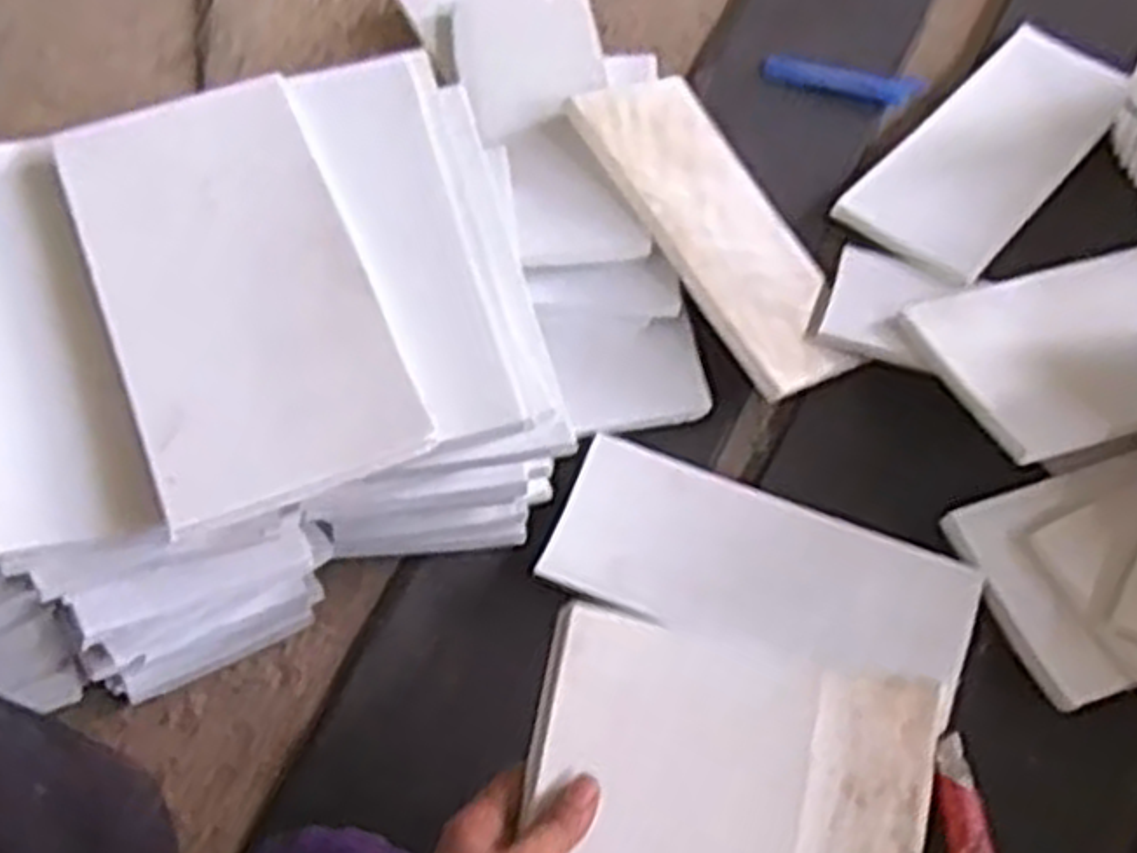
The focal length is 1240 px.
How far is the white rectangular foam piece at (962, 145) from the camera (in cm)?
100.9
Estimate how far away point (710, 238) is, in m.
0.937
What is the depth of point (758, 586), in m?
0.856
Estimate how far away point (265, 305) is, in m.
0.657
